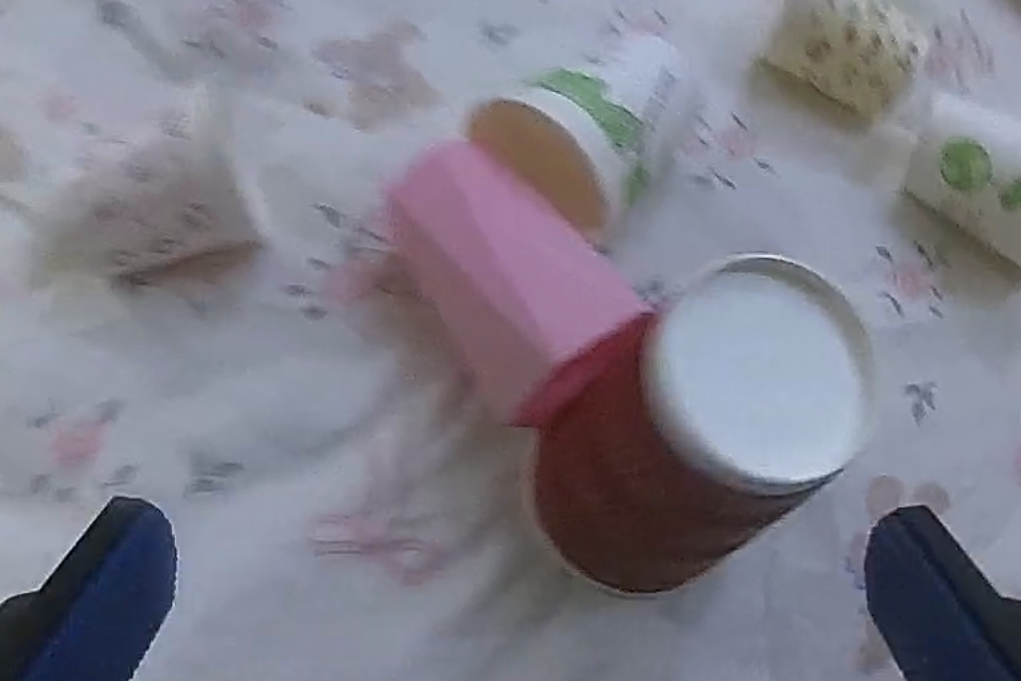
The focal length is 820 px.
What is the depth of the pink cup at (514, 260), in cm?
28.4
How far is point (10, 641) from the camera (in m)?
0.072
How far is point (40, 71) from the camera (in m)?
0.339
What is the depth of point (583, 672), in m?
0.263
